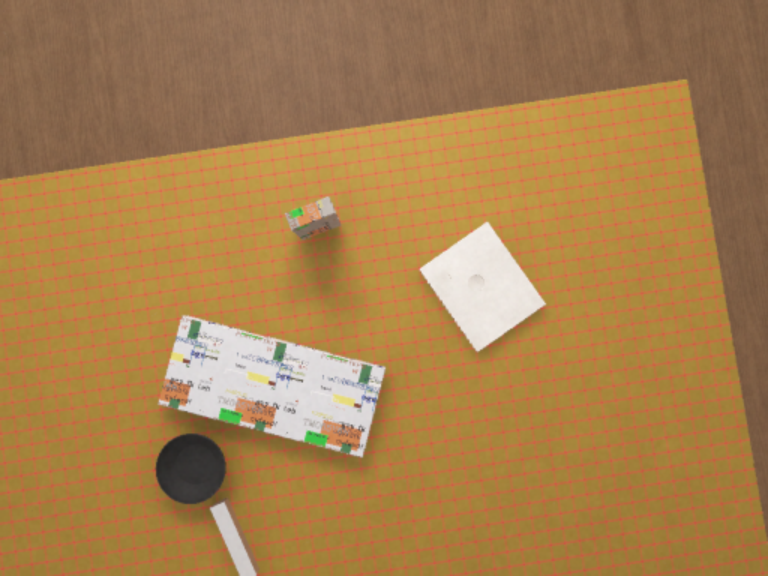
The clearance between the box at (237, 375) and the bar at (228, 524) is 9.5 cm.
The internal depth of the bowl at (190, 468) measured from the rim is 1.8 cm.
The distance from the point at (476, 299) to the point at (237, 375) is 30.9 cm.
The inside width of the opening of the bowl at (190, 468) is 8.2 cm.
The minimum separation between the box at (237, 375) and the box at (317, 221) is 12.9 cm.
